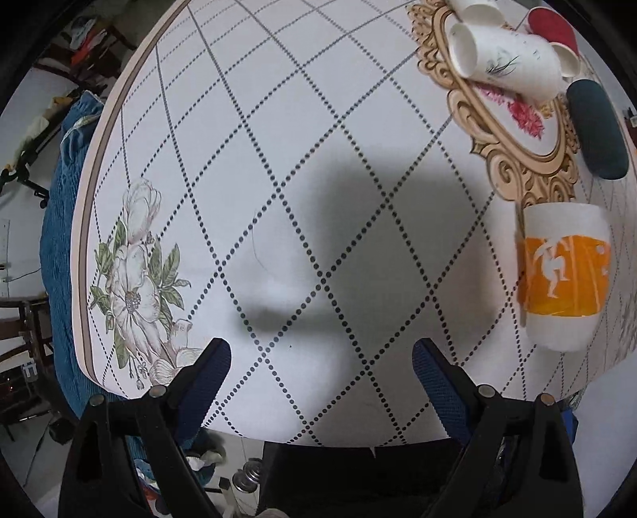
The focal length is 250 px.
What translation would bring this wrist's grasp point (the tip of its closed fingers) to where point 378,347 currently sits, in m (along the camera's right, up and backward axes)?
(0.038, -0.016, -0.023)

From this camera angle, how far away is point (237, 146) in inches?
6.02

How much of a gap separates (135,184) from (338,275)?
189 millimetres

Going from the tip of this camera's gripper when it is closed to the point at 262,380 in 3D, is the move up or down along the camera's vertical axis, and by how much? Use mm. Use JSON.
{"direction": "down", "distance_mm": 43}

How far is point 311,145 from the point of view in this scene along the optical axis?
15.0 centimetres

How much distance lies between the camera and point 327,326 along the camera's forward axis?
15.4cm

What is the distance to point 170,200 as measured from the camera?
158mm

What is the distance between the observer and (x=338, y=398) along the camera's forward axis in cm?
15.6

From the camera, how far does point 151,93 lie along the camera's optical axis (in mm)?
154

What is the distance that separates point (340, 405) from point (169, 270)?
0.524ft

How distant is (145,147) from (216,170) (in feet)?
0.298

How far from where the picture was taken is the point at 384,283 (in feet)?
0.497

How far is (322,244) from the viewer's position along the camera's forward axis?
153mm

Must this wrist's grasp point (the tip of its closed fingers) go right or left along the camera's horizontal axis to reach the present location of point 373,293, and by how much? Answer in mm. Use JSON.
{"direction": "right", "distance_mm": 34}

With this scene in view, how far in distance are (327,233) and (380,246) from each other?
0.034 metres

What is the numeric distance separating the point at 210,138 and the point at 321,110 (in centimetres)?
8.6

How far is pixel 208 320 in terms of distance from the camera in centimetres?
15.9

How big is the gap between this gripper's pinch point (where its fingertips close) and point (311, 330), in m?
0.026

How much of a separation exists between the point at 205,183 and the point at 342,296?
12.5 cm

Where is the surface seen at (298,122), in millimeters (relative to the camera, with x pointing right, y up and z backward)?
(-16, 105, -150)

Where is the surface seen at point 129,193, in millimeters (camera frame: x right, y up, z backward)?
(-169, 69, -160)

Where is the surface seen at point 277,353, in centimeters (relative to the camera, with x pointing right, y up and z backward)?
(-2.9, -5.6, -15.7)
